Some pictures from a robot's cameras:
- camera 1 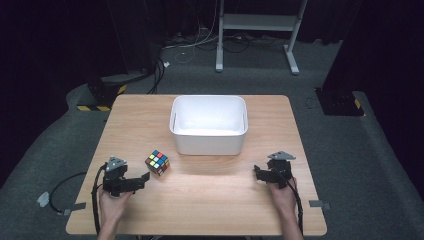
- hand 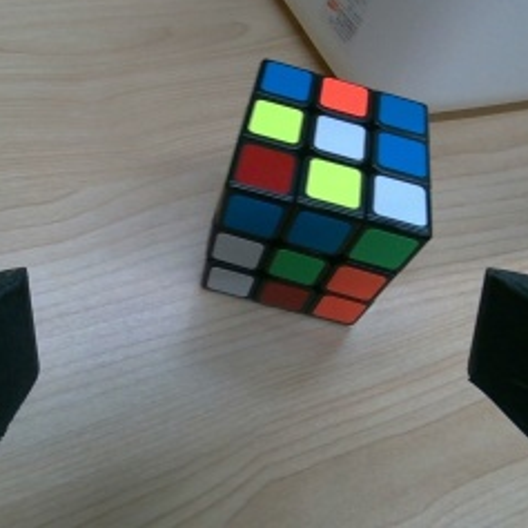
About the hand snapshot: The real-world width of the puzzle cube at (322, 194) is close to fifty-five millimetres.
